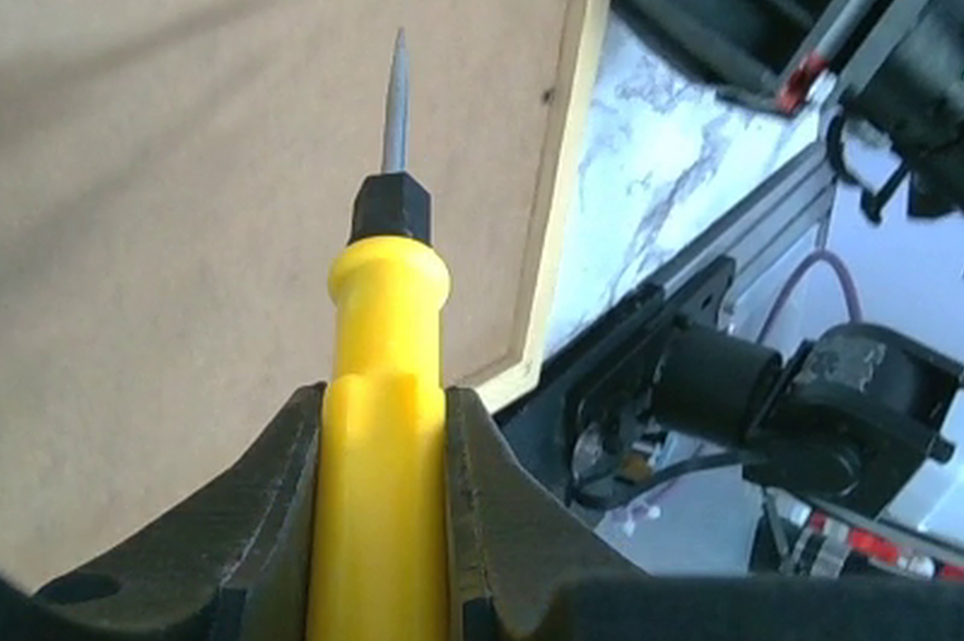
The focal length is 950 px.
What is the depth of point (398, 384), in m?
0.12
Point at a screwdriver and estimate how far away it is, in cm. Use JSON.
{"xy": [384, 271], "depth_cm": 13.8}
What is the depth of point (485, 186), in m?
0.32
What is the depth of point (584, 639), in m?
0.03
